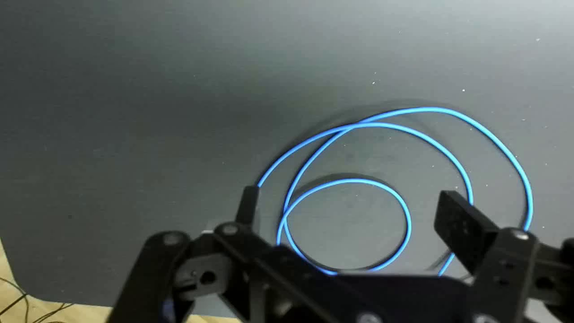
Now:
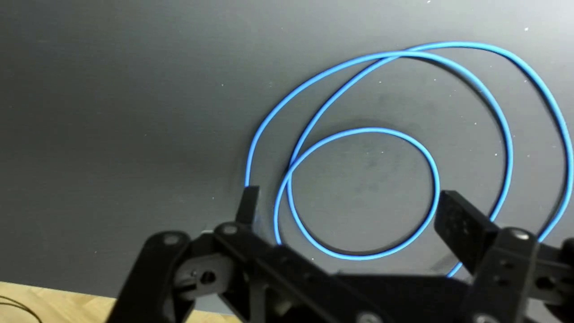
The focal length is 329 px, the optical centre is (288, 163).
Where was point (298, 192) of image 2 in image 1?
[293, 228]
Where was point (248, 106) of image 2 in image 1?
[245, 172]
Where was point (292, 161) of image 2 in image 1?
[285, 209]
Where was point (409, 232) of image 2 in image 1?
[388, 254]
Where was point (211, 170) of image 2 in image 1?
[225, 217]
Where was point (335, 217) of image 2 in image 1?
[326, 245]
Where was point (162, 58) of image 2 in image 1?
[178, 145]
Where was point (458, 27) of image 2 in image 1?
[405, 99]
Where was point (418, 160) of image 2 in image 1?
[388, 199]
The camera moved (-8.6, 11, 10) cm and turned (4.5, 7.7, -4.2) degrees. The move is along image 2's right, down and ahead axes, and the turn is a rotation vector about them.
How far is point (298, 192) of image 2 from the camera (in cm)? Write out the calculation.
Match in image 1: (293, 228)
Lens distortion: small
With the camera's turn undone = (293, 228) rotated by (-4.5, -7.7, 4.2) degrees = (242, 255)
Disparity in y = 255 - 192 = 63 px
Pixels from centre = 255 - 163 = 92 px
Depth = (focal length * move down - pixels from centre * move ahead) / disparity = (329 * 11 - 92 * 10) / 63 = (3619 - 920) / 63 = 2699 / 63 = 42.8 cm
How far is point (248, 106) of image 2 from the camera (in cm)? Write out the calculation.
Match in image 1: (245, 172)
Lens distortion: small
With the camera's turn undone = (245, 172) rotated by (-4.5, -7.7, 4.2) degrees = (197, 194)
Disparity in y = 194 - 106 = 88 px
Pixels from centre = 194 - 163 = 31 px
Depth = (focal length * move down - pixels from centre * move ahead) / disparity = (329 * 11 - 31 * 10) / 88 = (3619 - 310) / 88 = 3309 / 88 = 37.6 cm
